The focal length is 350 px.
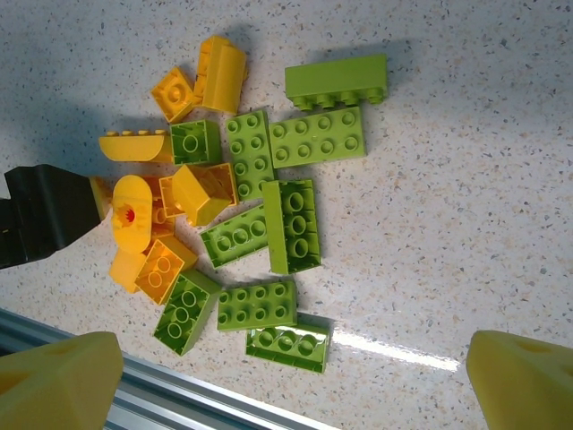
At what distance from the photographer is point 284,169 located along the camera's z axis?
26.6 centimetres

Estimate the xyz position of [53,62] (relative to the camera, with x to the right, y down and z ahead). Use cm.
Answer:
(-22.2, -14.8, 32.8)

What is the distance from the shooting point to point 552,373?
66mm

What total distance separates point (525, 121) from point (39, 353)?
10.22 inches

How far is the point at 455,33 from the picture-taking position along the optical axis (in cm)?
22.1

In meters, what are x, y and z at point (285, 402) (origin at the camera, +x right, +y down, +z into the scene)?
(-0.002, 0.150, 0.284)

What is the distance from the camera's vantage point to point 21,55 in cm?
33.9

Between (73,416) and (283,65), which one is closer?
(73,416)

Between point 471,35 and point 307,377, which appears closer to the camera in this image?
point 471,35

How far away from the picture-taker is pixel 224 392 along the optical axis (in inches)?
12.08

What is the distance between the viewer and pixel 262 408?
296mm

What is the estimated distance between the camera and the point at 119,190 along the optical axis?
27.8 centimetres

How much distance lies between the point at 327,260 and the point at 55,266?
28.1 centimetres

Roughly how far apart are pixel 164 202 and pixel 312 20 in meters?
0.174

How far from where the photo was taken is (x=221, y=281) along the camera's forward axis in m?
0.292

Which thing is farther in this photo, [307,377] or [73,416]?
[307,377]

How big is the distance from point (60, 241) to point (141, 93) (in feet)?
0.463

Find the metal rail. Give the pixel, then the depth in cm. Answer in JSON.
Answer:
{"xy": [150, 384], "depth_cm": 33.4}
